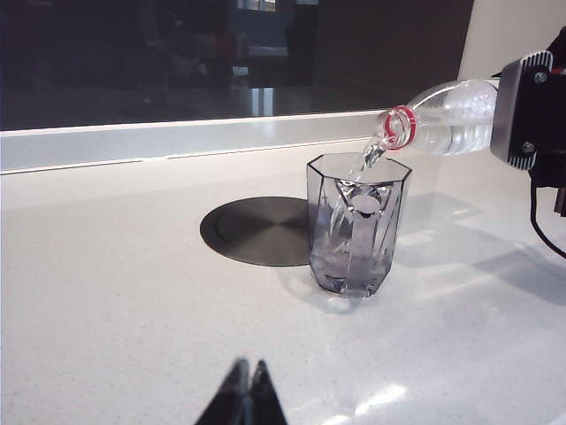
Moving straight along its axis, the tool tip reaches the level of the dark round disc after 12.1 inches.
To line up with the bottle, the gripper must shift right.
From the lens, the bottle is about 12.2 inches away.
